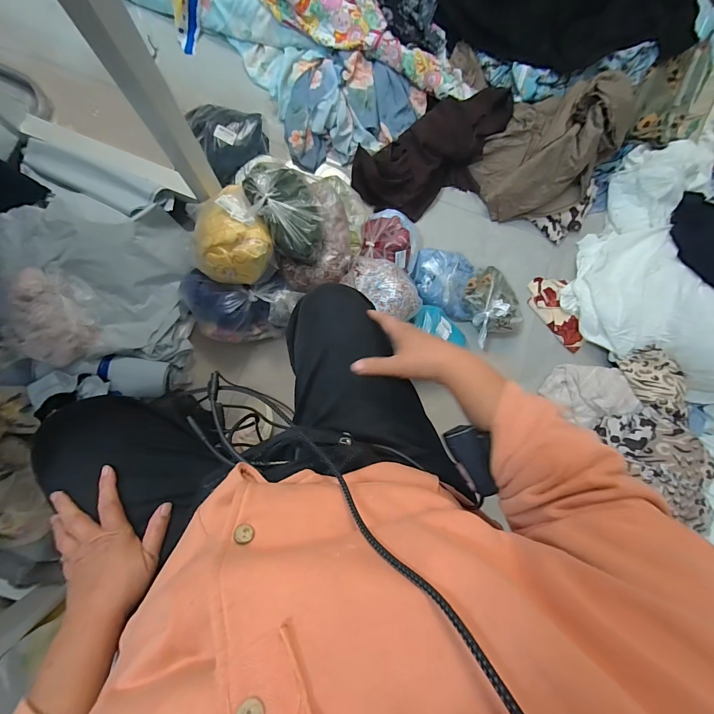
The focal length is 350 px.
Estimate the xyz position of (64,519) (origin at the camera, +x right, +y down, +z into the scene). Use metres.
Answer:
(-0.340, 0.189, 0.404)

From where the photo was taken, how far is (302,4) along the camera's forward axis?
88.1 cm

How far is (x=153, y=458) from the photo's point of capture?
1.521 feet

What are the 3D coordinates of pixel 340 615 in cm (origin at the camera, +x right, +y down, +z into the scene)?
(-1.0, 15.2, 20.4)

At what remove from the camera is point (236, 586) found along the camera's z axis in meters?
0.218

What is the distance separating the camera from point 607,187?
1.048 meters

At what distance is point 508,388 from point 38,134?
1.171 m

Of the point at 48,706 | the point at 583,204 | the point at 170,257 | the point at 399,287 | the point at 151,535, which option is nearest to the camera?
the point at 48,706

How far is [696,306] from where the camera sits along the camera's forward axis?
0.877 meters

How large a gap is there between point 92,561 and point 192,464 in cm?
14.4

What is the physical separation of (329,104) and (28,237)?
79.8 cm

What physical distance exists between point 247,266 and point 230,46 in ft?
2.344

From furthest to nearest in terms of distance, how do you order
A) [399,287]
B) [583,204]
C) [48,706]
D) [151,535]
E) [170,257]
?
[583,204]
[170,257]
[399,287]
[151,535]
[48,706]

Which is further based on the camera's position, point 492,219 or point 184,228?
point 492,219

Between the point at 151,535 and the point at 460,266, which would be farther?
the point at 460,266

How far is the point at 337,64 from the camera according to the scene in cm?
93.4

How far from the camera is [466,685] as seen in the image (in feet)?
0.567

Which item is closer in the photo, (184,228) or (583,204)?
(184,228)

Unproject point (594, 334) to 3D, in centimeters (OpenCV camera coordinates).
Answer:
(68.6, -6.6, 100.2)

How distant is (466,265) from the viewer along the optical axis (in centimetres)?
98.4

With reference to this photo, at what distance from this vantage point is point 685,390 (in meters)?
0.966

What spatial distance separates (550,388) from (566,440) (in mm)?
802

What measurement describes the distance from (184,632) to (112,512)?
236 mm
